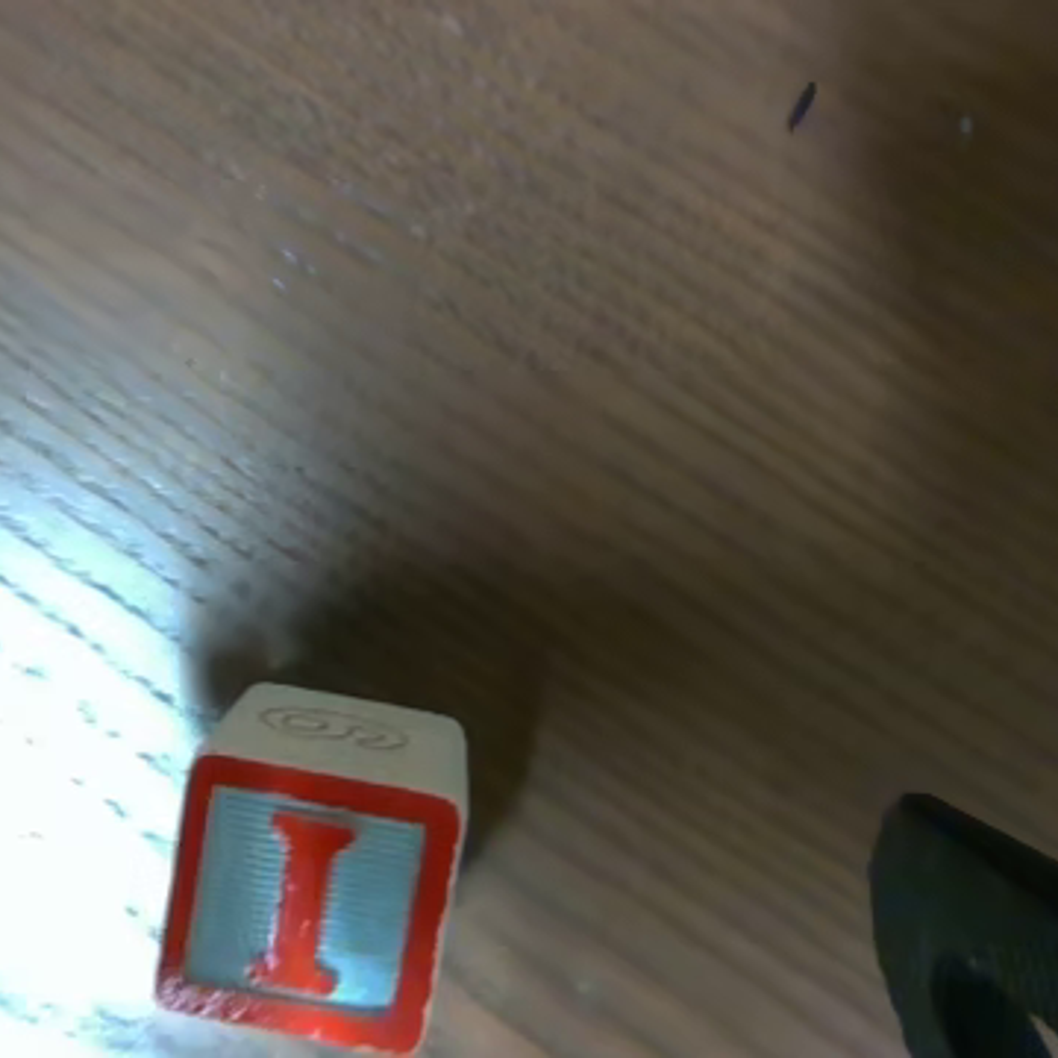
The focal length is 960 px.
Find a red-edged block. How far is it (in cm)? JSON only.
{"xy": [327, 792], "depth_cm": 10.0}
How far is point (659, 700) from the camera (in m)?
0.127
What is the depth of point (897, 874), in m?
0.087
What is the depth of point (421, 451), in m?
0.126
